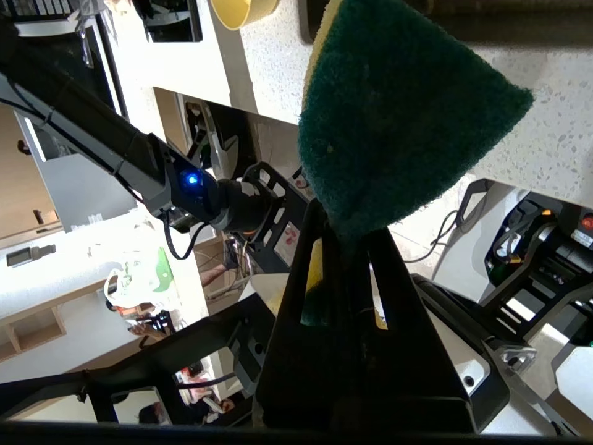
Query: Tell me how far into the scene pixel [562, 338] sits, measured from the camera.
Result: 3.5 feet
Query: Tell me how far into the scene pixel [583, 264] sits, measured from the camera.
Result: 2.9 feet
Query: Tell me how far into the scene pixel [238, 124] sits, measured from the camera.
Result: 7.8 feet
